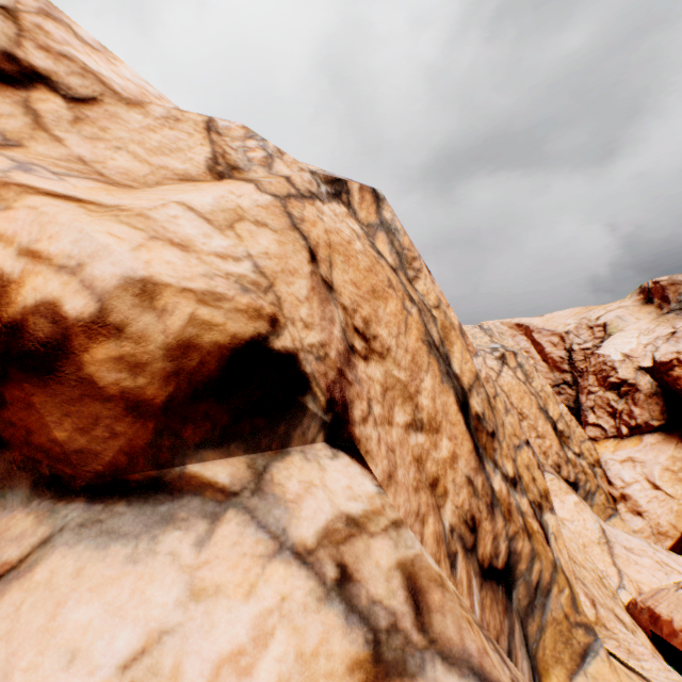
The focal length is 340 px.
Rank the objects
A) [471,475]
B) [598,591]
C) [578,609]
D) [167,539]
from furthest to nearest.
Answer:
[598,591]
[578,609]
[471,475]
[167,539]

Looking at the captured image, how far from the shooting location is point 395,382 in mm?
6785

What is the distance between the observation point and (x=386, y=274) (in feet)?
26.7

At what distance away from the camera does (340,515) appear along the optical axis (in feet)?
11.2

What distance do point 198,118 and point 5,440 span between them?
6.52 metres

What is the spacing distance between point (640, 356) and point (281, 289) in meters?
44.9

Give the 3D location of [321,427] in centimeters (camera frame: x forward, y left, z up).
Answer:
(433, 25, -110)

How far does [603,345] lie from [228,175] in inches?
1852

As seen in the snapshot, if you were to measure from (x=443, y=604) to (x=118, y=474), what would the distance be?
3220 mm

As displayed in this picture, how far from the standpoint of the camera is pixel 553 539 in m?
10.6

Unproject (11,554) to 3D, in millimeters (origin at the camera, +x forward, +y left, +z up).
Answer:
(2857, 2764, -1790)

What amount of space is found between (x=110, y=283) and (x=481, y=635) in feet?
15.0

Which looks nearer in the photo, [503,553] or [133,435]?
[133,435]

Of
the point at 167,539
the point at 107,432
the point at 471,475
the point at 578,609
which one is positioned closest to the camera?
the point at 167,539

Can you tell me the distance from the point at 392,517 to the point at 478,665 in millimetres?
1245

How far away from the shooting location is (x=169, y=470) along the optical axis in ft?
11.4

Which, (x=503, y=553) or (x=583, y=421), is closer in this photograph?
(x=503, y=553)

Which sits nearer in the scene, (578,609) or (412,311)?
(412,311)

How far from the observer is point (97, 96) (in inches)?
213

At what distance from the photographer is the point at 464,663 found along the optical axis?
8.75 feet

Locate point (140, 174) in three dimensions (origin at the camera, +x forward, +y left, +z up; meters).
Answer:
(5.21, 3.07, 2.55)

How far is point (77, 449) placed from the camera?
3.11 meters

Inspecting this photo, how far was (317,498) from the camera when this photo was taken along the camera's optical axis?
3.55 meters
